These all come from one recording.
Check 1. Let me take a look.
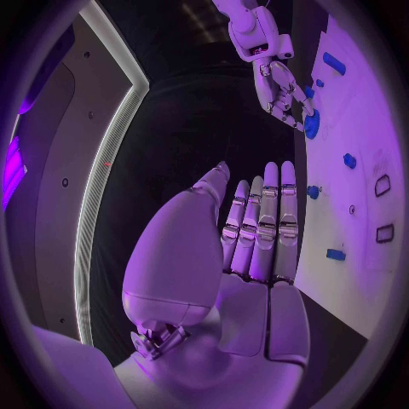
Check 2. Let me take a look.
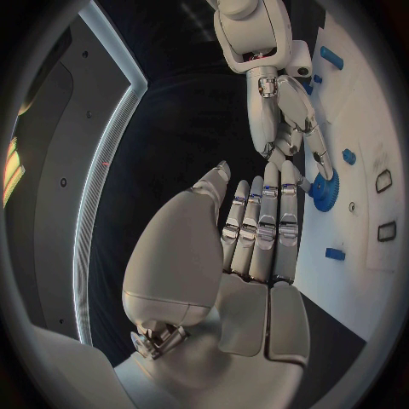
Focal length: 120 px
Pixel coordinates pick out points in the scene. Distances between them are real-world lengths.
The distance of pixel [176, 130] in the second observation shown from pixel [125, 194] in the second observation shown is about 0.53 m.
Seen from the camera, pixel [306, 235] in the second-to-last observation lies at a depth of 0.18 m.
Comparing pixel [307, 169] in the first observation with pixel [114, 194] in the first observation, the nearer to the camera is pixel [307, 169] in the first observation.
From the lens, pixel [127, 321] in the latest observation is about 0.54 m away.
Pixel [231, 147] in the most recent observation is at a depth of 0.60 m.
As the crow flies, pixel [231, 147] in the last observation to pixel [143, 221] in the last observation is 0.62 m.
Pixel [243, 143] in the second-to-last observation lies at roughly 0.59 m from the camera.
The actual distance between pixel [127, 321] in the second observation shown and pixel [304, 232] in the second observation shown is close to 1.01 m.
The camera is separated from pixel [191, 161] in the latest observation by 0.65 m.
